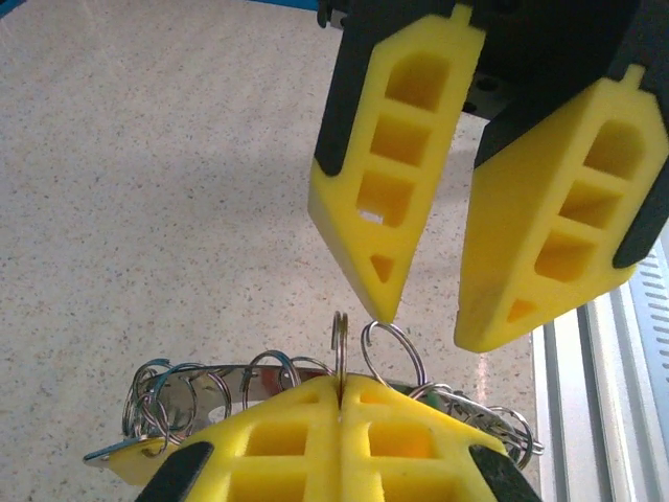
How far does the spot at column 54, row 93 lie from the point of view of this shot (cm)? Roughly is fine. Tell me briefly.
The spot at column 54, row 93 lies at roughly 47 cm from the camera.
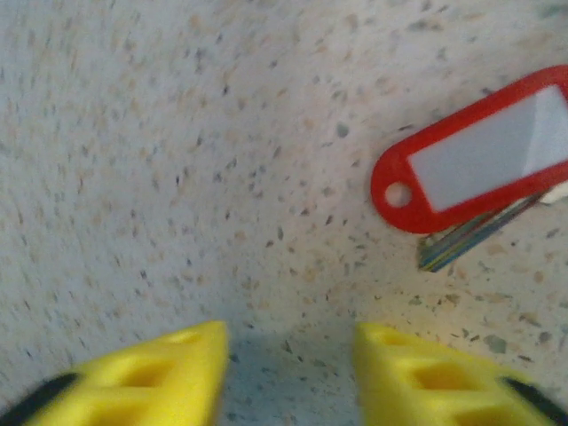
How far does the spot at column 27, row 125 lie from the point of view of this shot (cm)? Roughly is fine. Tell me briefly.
The spot at column 27, row 125 lies at roughly 12 cm from the camera.
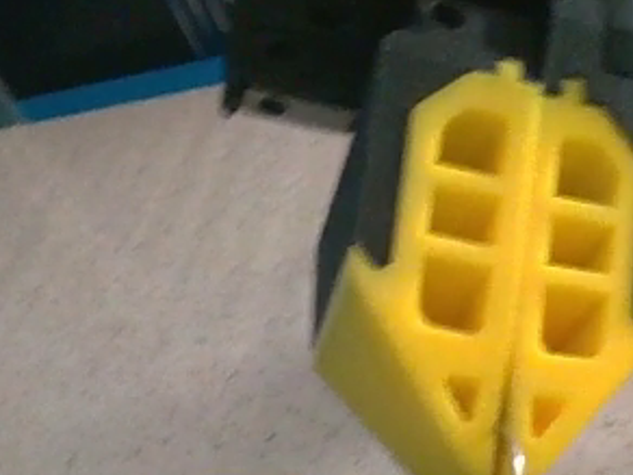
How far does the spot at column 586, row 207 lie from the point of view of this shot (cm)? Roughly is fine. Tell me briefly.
The spot at column 586, row 207 lies at roughly 12 cm from the camera.
